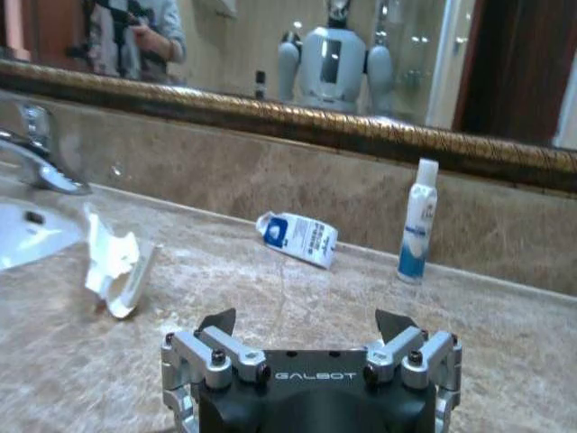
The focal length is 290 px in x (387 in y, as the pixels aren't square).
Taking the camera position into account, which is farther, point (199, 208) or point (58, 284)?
point (199, 208)

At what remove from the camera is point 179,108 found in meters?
0.593

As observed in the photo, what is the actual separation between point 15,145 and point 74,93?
0.142 meters

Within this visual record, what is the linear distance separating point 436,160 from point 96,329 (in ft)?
1.694

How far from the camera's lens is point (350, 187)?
1.795ft

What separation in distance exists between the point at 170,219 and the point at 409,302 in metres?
0.415

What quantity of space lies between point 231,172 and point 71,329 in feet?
1.229

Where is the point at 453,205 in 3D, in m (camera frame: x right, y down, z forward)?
(0.286, -0.023, 0.516)

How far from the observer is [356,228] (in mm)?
555

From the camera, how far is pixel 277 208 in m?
0.581

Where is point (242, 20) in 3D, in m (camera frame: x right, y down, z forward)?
(-0.286, -0.882, 1.696)

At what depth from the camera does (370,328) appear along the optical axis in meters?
0.324

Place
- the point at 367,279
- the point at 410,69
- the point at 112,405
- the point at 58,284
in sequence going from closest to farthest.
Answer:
the point at 112,405
the point at 58,284
the point at 367,279
the point at 410,69

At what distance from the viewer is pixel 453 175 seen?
0.510m

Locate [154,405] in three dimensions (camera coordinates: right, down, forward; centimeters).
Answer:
(-9.5, 9.5, 20.2)

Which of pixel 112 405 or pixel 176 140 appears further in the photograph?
pixel 176 140

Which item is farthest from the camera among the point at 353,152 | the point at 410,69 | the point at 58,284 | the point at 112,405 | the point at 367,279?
the point at 410,69

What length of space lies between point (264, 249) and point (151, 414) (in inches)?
11.53

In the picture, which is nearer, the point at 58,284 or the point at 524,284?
the point at 58,284

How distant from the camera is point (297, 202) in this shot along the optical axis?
57.1 cm

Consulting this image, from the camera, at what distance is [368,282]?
1.398 feet

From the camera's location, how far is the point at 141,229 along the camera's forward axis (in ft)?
1.557

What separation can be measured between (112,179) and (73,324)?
45.8 centimetres
